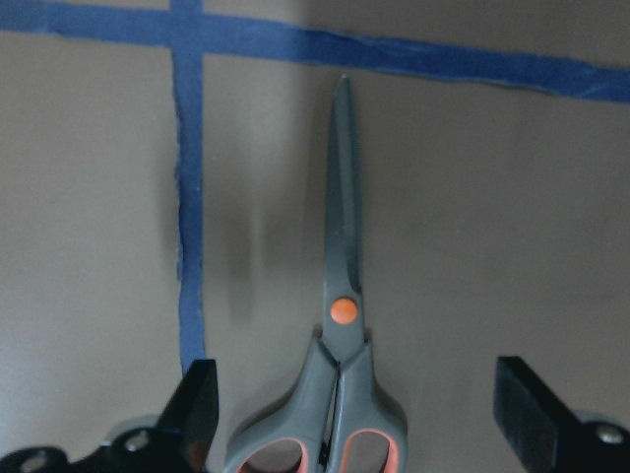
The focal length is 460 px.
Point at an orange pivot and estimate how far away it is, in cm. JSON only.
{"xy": [345, 310], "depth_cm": 17.1}
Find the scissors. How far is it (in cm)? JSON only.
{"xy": [338, 371], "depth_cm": 18.4}
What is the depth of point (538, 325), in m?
0.178
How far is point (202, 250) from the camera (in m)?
0.167
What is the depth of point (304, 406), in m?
0.186
